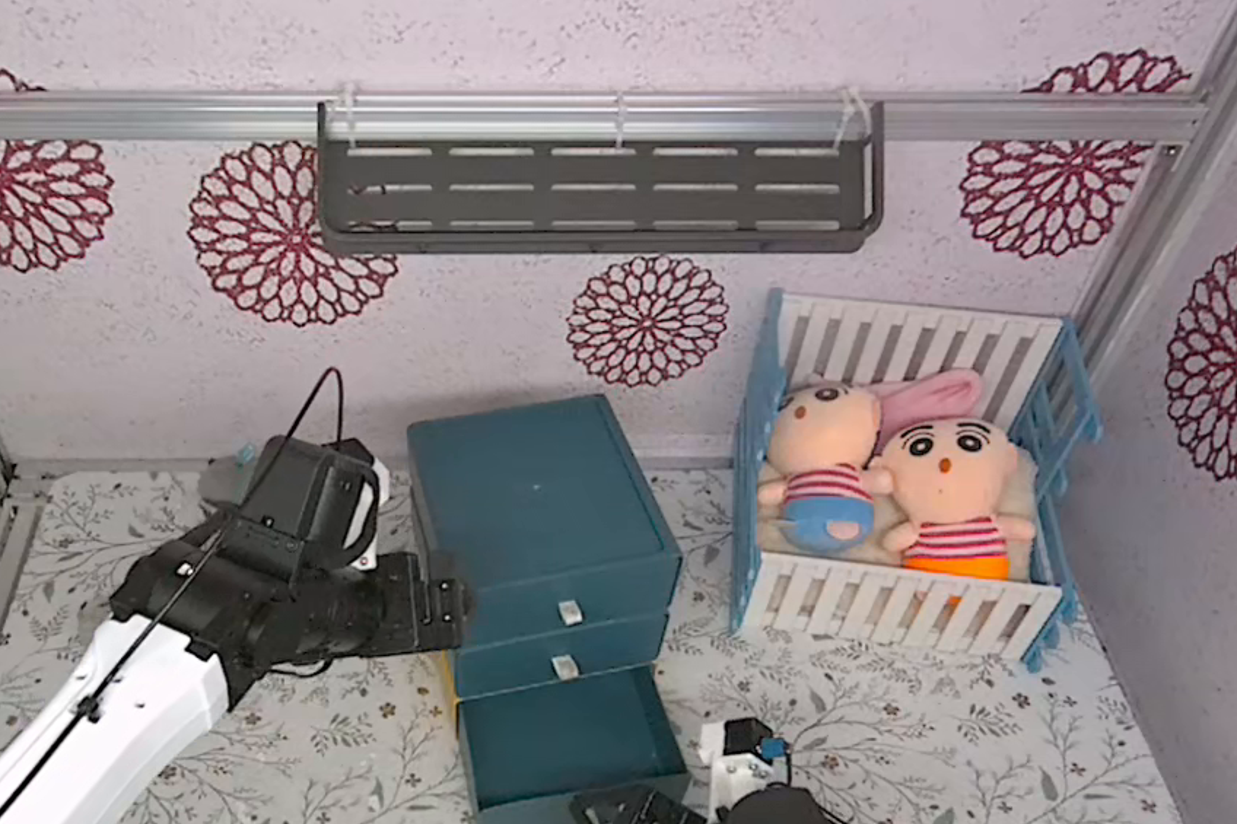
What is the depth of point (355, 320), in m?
1.139
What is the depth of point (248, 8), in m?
0.897
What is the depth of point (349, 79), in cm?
93.4
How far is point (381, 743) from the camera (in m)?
1.020
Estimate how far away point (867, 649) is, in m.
1.086
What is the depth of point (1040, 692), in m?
1.055
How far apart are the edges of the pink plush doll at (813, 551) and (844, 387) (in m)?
0.168
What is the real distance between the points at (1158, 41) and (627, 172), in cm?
46.3
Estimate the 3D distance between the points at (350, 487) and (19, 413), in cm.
75.6
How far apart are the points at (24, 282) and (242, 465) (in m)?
0.283
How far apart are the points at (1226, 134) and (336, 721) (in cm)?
94.9
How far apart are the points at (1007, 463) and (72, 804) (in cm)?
91.2
